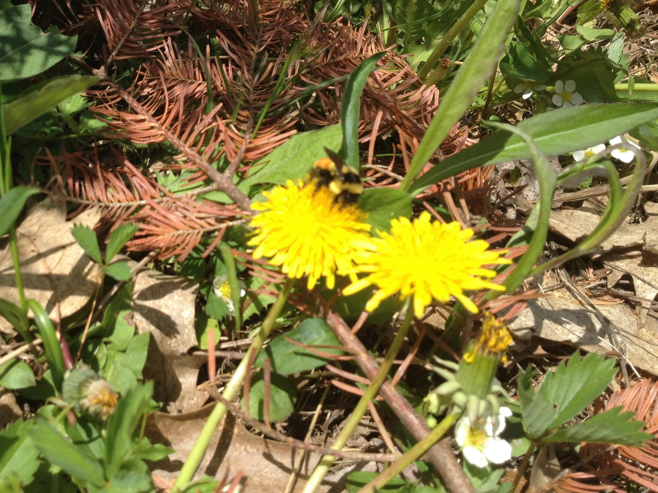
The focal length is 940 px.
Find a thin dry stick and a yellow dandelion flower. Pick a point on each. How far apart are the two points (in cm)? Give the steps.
Thin dry stick: at (290, 440), depth: about 23.9 cm
Yellow dandelion flower: at (423, 264), depth: about 23.0 cm
Gap in the image plane: about 5.6 cm
Depth gap = 23.9 - 23.0 = 0.9 cm
Distance = sqrt(gap in the image plane^2 + depth gap^2) = sqrt(5.6^2 + 0.9^2) = 5.7 cm
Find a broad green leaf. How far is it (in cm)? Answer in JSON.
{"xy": [473, 71], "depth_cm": 25.5}
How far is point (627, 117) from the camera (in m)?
0.266
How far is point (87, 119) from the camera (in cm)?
30.3
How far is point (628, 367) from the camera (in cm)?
30.5
